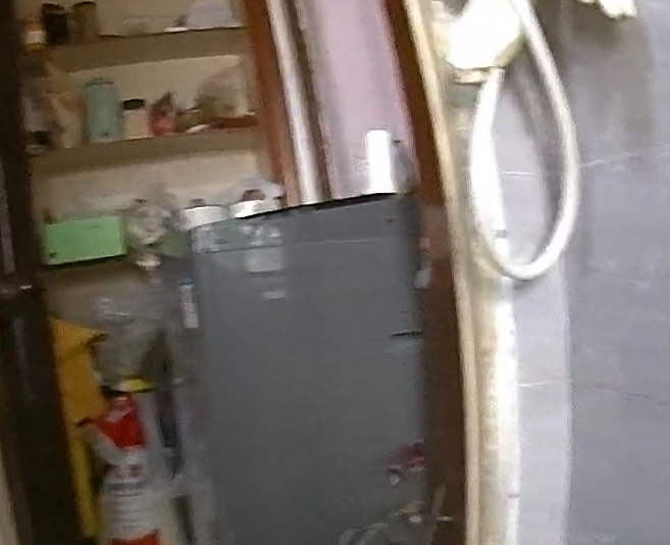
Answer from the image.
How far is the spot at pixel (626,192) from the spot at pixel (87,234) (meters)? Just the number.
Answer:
1.50
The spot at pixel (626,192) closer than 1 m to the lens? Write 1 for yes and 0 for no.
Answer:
1
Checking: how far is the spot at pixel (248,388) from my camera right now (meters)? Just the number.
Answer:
1.11
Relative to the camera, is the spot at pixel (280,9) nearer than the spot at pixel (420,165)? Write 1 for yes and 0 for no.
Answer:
0
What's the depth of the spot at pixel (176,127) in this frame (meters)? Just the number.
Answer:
2.00
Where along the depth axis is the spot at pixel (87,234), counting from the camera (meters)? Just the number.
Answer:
1.76
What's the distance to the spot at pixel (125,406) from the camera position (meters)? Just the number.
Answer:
1.57
